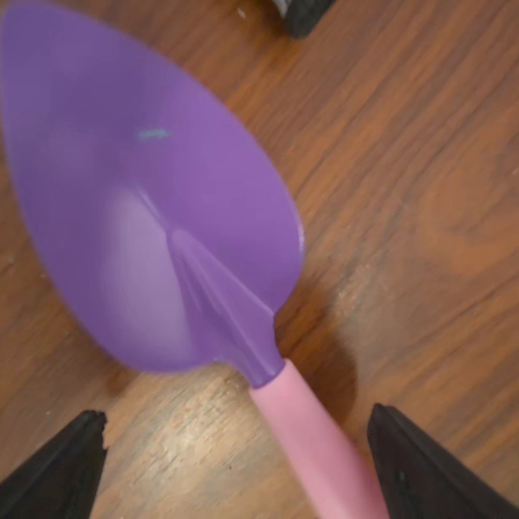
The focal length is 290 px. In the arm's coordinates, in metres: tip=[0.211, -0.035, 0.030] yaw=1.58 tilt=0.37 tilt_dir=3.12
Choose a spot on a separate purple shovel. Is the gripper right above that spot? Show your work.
Separate purple shovel: at (151, 215)
Spot straight below the gripper: (239, 401)
Gap right in the image ≈ -0.031 m
Gap up in the image ≈ 0.064 m
Image right, in the arm's axes = (cos(yaw), sin(yaw)) = (cos(1.58), sin(1.58)) = (-0.009, 1.000)
Image up, in the arm's axes = (-sin(yaw), cos(yaw)) = (-1.000, -0.009)
Move = gap right × image right + gap up × image up = -0.031 × (-0.009, 1.000) + 0.064 × (-1.000, -0.009) = (-0.064, -0.032) m
Goal = tip + move = (0.211, -0.035) + (-0.064, -0.032) = (0.147, -0.067) m
Length of the move = √((-0.064)² + (-0.032)²) = 0.072 m
Lined up (within 0.02 m)? 0.072 ≥ 0.02, so no
